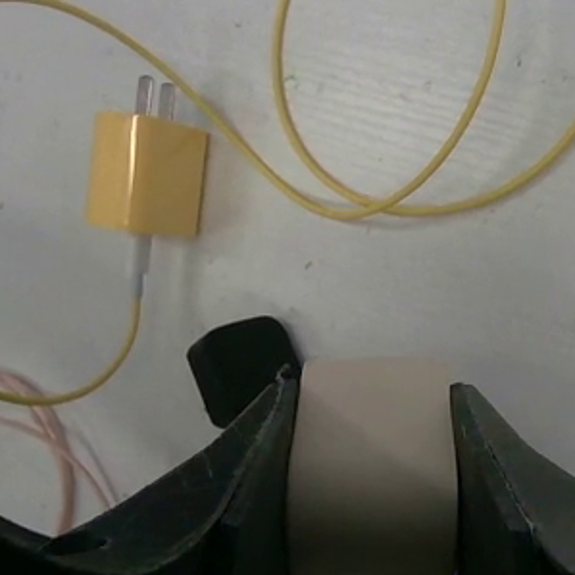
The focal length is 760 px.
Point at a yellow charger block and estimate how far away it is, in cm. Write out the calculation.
Position in the image: (145, 183)
Opposite edges: (139, 234), (153, 117)
Span in the image = √((153 − 139)² + (234 − 117)²) = 118 px
Physical span ≈ 4.2 cm
Distance = focal length × physical span / span in the image = 760 × 4.2 / 118 = 27.1 cm
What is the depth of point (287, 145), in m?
0.28
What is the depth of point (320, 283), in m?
0.28
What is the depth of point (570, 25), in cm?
24.2
